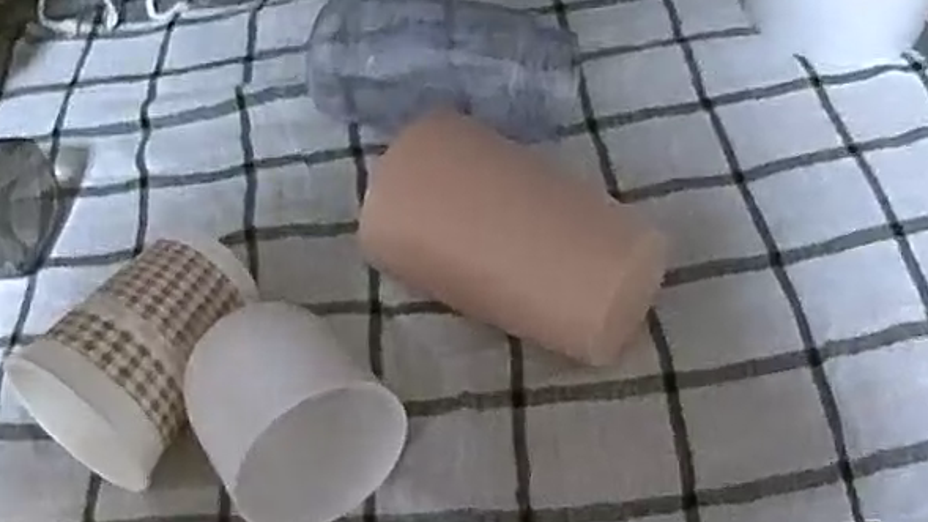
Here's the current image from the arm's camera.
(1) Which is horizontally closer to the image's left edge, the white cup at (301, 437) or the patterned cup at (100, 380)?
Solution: the patterned cup
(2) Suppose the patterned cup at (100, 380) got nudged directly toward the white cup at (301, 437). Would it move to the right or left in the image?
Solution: right
